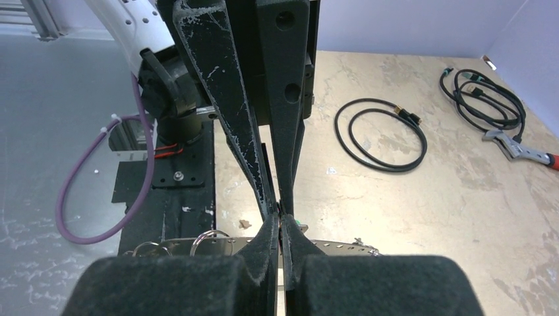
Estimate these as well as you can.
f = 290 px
The z-distance from the camera to the spot at pixel (136, 124) is 44.4 cm.
The z-distance from the camera to the spot at pixel (215, 167) is 42.9 cm.
The z-distance from the camera to the spot at pixel (405, 93) is 60.9 cm.
The z-distance from the camera to the spot at pixel (51, 139) is 40.5 cm.
The z-distance from the camera to the spot at pixel (227, 174) is 42.3 cm.
The z-distance from the camera to the spot at pixel (44, 77) is 47.7 cm.
